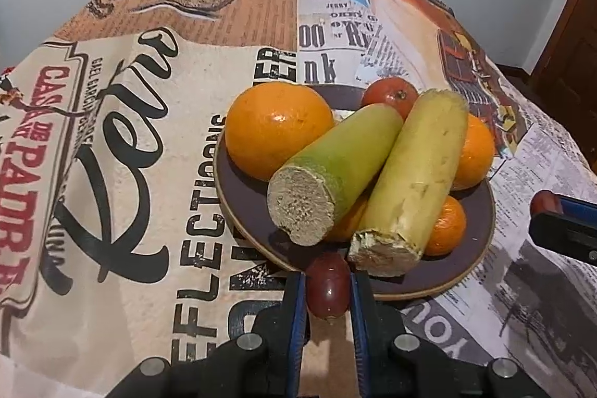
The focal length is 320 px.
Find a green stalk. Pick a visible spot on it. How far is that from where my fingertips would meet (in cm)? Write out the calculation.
Where the fingertips would meet: at (329, 282), depth ~ 13.1 cm
Green stalk: at (337, 170), depth ~ 12.6 cm
Ahead = object depth - fingertip depth = 12.6 - 13.1 = -0.5 cm
Right of the fingertips ~ 0.3 cm
Down from the fingertips ~ -4.6 cm
Straight-line distance = sqrt(ahead**2 + right**2 + down**2) = sqrt((-0.5)**2 + 0.3**2 + (-4.6)**2) = 4.6 cm
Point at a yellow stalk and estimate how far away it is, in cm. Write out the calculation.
Position in the image: (414, 181)
Opposite edges: (381, 170), (446, 198)
Size in the image = sqrt((446 - 381)**2 + (198 - 170)**2) = 71 px
Real size ~ 3.4 cm
Distance from the camera = focal length * real size / size in the image = 320 * 3.4 / 71 = 15.3 cm
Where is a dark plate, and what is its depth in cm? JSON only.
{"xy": [476, 241], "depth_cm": 18.6}
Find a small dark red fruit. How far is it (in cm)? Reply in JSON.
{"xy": [326, 286], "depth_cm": 11.7}
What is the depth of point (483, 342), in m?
0.16
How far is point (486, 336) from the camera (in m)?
0.16
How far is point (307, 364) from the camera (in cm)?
13.9
